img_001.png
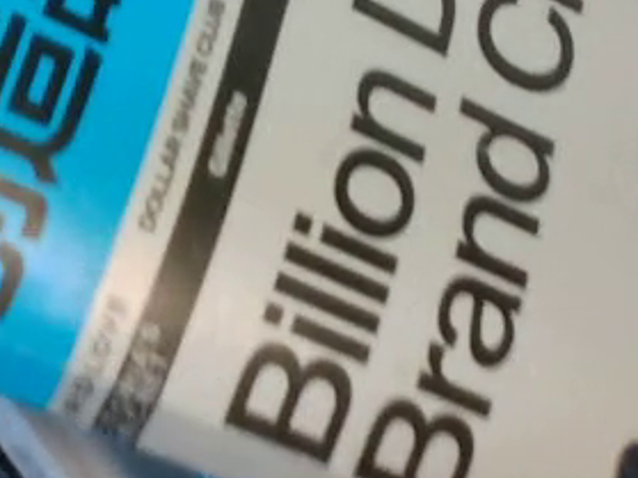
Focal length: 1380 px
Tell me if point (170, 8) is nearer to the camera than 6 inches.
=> no
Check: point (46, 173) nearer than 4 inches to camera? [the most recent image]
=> no
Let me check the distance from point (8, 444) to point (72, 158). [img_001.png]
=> 4.2 inches
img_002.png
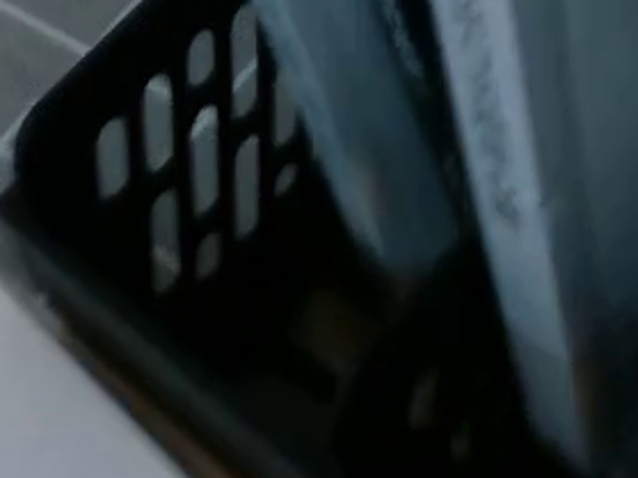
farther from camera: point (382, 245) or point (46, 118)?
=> point (382, 245)
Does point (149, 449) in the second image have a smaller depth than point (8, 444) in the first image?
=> yes
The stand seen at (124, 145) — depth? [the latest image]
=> 10.7 inches
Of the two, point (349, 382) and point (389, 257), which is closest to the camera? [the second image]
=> point (349, 382)
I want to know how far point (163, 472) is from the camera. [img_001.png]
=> 13.8 inches
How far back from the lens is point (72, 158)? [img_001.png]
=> 9.1 inches
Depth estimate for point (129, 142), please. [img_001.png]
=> 9.3 inches
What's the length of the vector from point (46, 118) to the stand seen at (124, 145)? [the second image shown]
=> 1.0 inches
